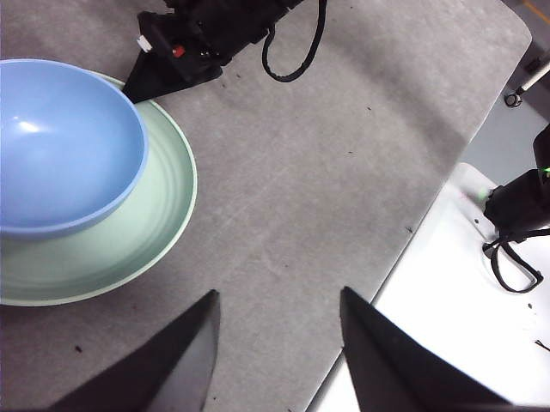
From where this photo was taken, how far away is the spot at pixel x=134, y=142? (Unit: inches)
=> 11.3 inches.
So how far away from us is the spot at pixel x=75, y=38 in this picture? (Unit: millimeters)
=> 369 millimeters.
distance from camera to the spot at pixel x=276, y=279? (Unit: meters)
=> 0.338 meters.
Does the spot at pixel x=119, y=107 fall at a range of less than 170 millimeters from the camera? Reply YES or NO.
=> NO.
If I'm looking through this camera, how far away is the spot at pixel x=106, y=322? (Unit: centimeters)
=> 27.6 centimeters.
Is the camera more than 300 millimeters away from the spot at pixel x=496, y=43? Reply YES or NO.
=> YES.
